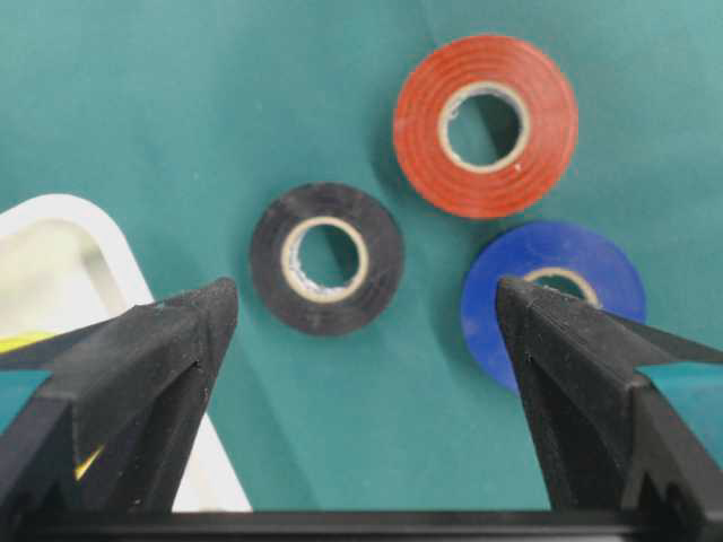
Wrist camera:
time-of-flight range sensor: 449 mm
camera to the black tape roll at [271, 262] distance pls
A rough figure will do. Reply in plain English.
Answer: Estimated at 13in.
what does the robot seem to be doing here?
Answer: it looks like it's picking up rolls of tape, maybe to put them in the white container.
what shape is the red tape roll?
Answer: round, like a ring
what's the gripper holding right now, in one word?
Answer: nothing
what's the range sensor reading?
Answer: 449 mm
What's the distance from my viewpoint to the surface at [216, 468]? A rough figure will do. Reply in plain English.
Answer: Approximately 12in.
